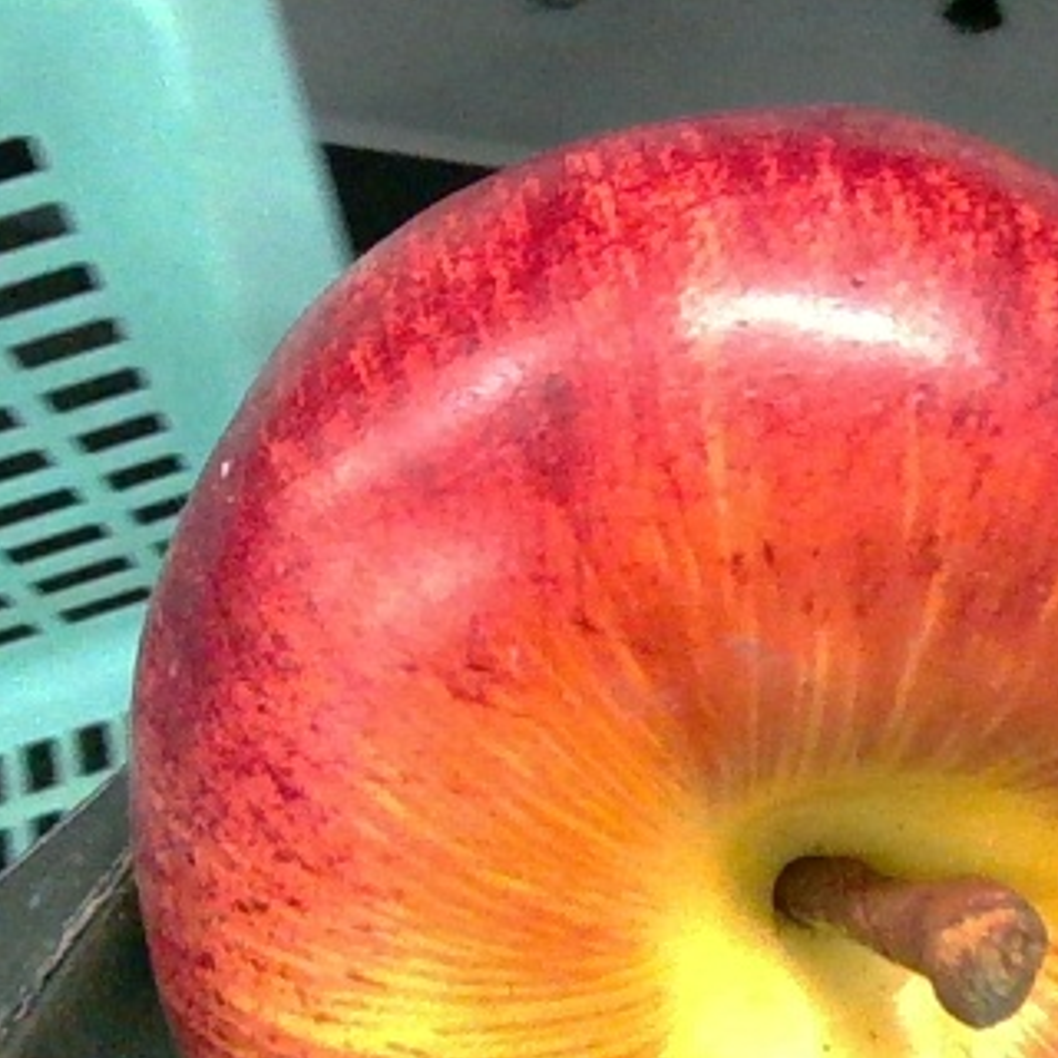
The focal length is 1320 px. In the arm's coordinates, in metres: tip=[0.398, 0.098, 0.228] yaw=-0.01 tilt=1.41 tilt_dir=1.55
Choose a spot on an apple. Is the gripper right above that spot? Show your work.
Apple: at (795, 705)
Spot straight below the gripper: (732, 750)
Gap right in the picture ≈ -0.002 m
Gap up in the picture ≈ -0.022 m (as if seen from straight overhead; perspective puts the point's pixel above the landing spot)
Picture right, in the arm's axes = (cos(yaw), sin(yaw)) = (cos(-0.01), sin(-0.01)) = (1.000, -0.010)
Picture up, in the arm's axes = (-sin(yaw), cos(yaw)) = (0.010, 1.000)
Move = gap right · picture right + gap up · picture up = -0.002 · (1.000, -0.010) + (-0.022) · (0.010, 1.000) = (-0.002, -0.022) m
Goal = tip + move = (0.398, 0.098) + (-0.002, -0.022) = (0.396, 0.076) m
Distance to move = √((-0.002)² + (-0.022)²) = 0.022 m
Lined up (within 0.02 m)? 0.022 ≥ 0.02, so no
